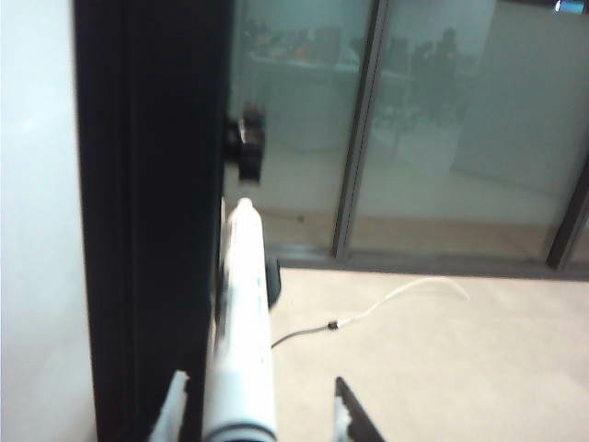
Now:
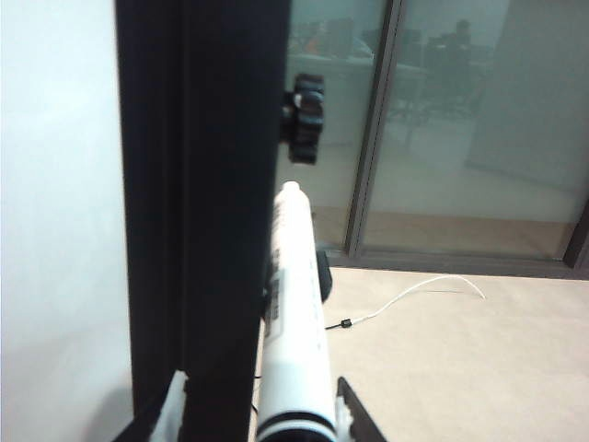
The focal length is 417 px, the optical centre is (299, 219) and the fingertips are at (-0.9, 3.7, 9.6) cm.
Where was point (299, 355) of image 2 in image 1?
[243, 369]
